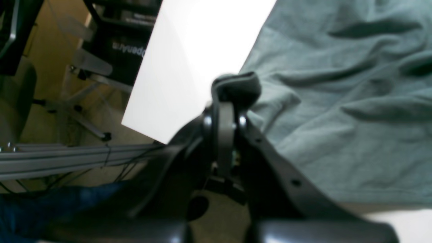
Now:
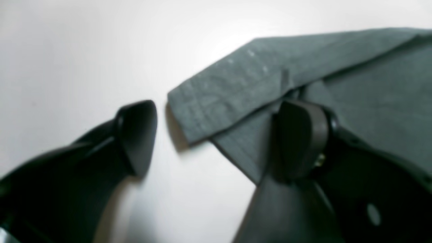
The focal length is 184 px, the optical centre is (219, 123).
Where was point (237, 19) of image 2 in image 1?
out of view
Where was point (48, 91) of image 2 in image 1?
out of view
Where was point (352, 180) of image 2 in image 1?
on the gripper
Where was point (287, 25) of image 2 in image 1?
out of view
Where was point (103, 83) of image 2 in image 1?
out of view
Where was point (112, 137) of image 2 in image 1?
on the gripper
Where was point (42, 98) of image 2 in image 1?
out of view
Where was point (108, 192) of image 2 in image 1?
on the gripper
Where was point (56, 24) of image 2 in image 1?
out of view
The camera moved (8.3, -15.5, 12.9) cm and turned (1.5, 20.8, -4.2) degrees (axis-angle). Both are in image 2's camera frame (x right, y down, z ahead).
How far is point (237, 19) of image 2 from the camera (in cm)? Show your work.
Match in image 1: out of view, so can't triangulate
Depth by eye ≈ 13.2 cm
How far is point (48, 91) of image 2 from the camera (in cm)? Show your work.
Match in image 1: out of view, so can't triangulate
Depth by eye ≈ 12.1 cm
